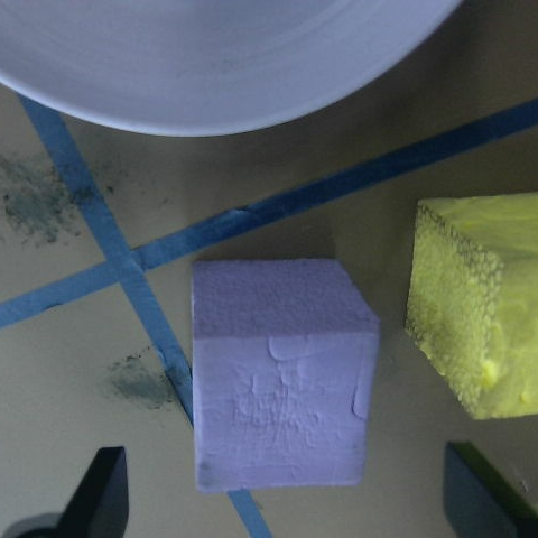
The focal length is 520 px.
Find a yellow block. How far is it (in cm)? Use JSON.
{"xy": [513, 303], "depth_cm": 15.4}
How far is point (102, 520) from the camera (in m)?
0.12
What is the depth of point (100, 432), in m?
0.23
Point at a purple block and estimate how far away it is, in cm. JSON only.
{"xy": [277, 376], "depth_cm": 15.6}
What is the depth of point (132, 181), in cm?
18.9
